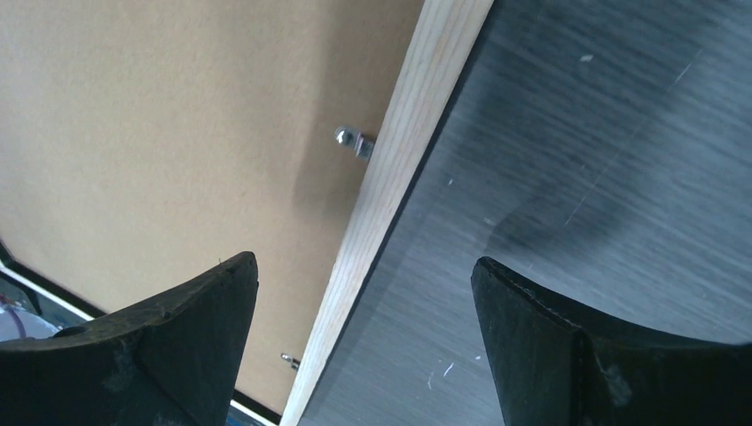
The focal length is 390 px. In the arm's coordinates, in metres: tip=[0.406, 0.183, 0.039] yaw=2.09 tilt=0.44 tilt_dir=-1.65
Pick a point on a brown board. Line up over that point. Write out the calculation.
Brown board: pixel (176, 101)
Spot straight below the gripper: (369, 254)
Offset right in the picture ≈ -0.088 m
Offset up in the picture ≈ 0.049 m
Picture right, in the arm's axes = (cos(yaw), sin(yaw)) = (cos(2.09), sin(2.09)) = (-0.496, 0.868)
Picture up, in the arm's axes = (-sin(yaw), cos(yaw)) = (-0.868, -0.496)
Move = offset right × picture right + offset up × picture up = -0.088 × (-0.496, 0.868) + 0.049 × (-0.868, -0.496) = (0.001, -0.101) m
Target = tip + move = (0.406, 0.183) + (0.001, -0.101) = (0.407, 0.082) m
Distance to move = √(0.001² + (-0.101)²) = 0.101 m
Lined up to begin with (within 0.02 m)? 0.101 ≥ 0.02, so no
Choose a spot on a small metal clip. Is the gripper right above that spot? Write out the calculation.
Small metal clip: pixel (348, 137)
Spot straight below the gripper: (369, 254)
Offset right in the picture ≈ -0.010 m
Offset up in the picture ≈ 0.047 m
Picture right, in the arm's axes = (cos(yaw), sin(yaw)) = (cos(2.09), sin(2.09)) = (-0.496, 0.868)
Picture up, in the arm's axes = (-sin(yaw), cos(yaw)) = (-0.868, -0.496)
Move = offset right × picture right + offset up × picture up = -0.010 × (-0.496, 0.868) + 0.047 × (-0.868, -0.496) = (-0.036, -0.032) m
Target = tip + move = (0.406, 0.183) + (-0.036, -0.032) = (0.370, 0.151) m
Distance to move = √((-0.036)² + (-0.032)²) = 0.048 m
Lined up (within 0.02 m)? 0.048 ≥ 0.02, so no
